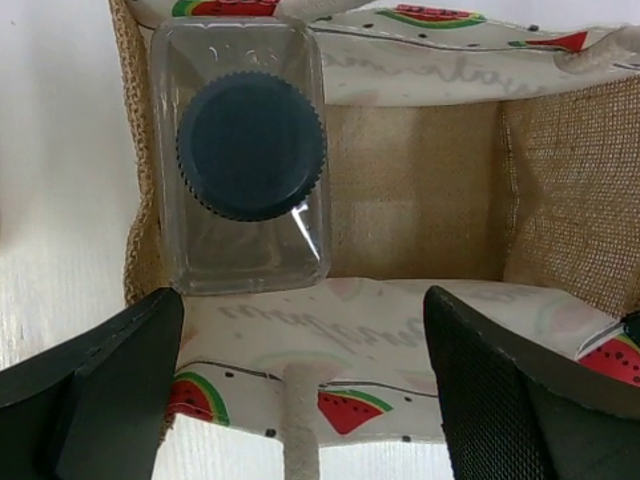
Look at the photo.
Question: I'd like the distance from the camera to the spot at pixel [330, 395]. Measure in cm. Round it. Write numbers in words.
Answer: Eighteen centimetres.

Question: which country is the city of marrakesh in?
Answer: morocco

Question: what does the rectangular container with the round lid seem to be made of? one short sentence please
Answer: it looks like it's made of clear plastic.

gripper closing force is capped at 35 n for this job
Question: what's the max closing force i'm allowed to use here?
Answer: 35 n

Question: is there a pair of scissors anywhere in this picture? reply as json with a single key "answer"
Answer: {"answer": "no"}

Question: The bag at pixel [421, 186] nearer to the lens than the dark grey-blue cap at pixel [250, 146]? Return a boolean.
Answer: False

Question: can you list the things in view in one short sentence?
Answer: there's a see-through jar with a dark round cap, a woven fabric basket with a watermelon-print lining and rope handles, and two dark gripper fingers.

